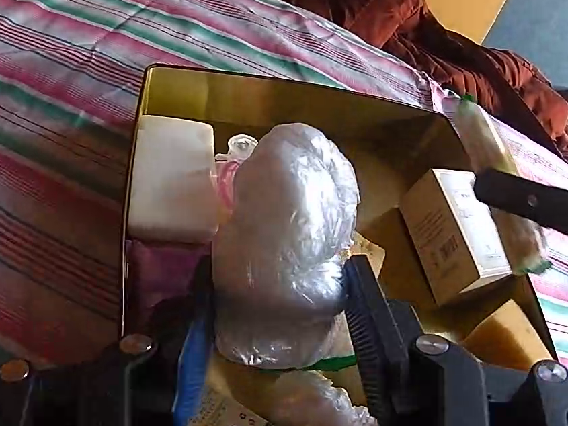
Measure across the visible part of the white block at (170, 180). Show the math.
True size: about 5.7 cm
Endpoints: (130, 177), (217, 184)
Size in pixels = sqrt((217 - 130)^2 + (184 - 177)^2) = 87 px
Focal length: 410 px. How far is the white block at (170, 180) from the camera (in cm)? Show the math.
Depth = focal length * true size / size in pixels = 410 * 5.7 / 87 = 26.9 cm
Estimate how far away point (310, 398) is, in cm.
17.3
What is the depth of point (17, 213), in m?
0.223
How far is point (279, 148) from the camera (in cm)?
11.4
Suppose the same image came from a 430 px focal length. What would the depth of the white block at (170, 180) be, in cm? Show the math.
Depth = focal length * true size / size in pixels = 430 * 5.7 / 87 = 28.2 cm
